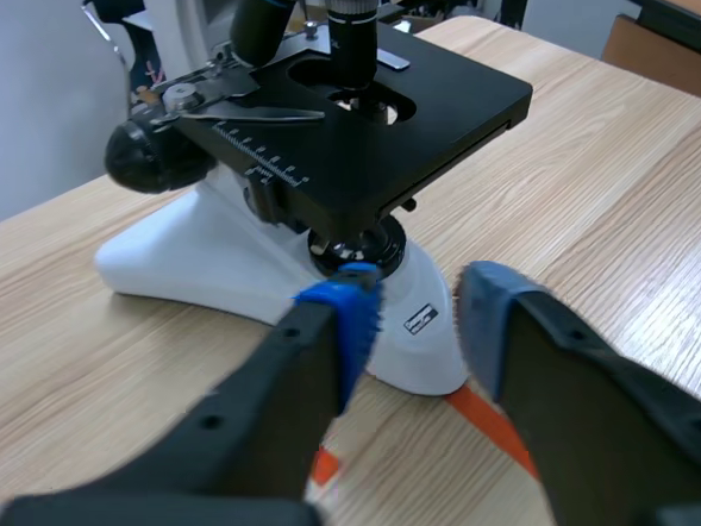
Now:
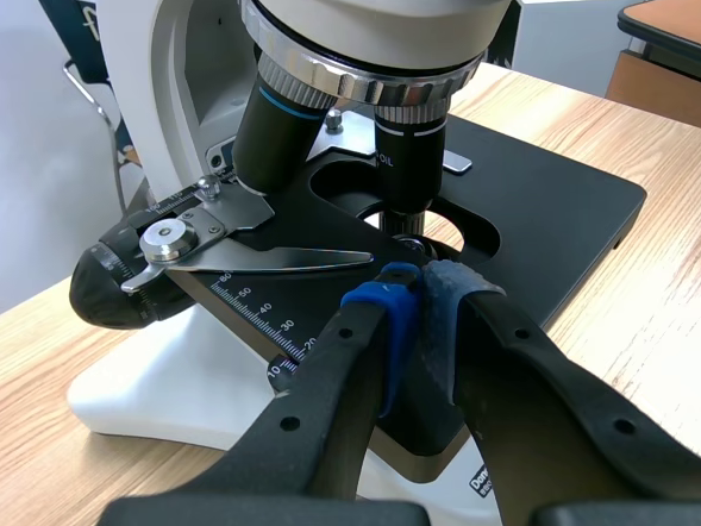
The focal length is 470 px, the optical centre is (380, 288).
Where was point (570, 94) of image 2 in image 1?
[553, 49]
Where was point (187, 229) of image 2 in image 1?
[196, 90]
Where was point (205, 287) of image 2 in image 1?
[207, 129]
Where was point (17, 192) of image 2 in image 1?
[35, 125]
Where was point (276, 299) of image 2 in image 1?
[256, 135]
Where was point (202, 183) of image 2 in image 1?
[209, 64]
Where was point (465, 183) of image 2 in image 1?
[402, 77]
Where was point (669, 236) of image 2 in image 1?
[616, 174]
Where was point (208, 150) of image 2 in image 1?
[214, 47]
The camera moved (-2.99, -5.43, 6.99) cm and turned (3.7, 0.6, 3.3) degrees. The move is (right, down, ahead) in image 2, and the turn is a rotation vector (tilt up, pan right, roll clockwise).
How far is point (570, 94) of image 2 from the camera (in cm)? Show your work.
In image 1: (553, 49)
Lens distortion: small
Without the rotation = (553, 49) rotated by (-3.7, -0.6, -3.3) degrees = (530, 78)
Disparity in x = 530 − 570 = -40 px
Pixels from centre = 530 − 380 = 150 px
Depth = (focal length × move right − pixels from centre × move ahead) ÷ disparity = (470 × (-2.99) − 150 × 6.99) ÷ (-40) = (-1405.3 − 1048.5) ÷ (-40) = -2453.8 ÷ (-40) = 61.3 cm
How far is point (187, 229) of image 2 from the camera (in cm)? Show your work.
In image 1: (196, 90)
Lens distortion: small
Without the rotation = (196, 90) rotated by (-3.7, -0.6, -3.3) degrees = (185, 135)
Disparity in y = 135 − 229 = -94 px
Pixels from centre = 135 − 288 = -153 px
Depth = (focal length × move down − pixels from centre × move ahead) ÷ disparity = (470 × (-5.43) − (-153) × 6.99) ÷ (-94) = (-2552.1 − (-1069.47)) ÷ (-94) = -1482.63 ÷ (-94) = 15.8 cm
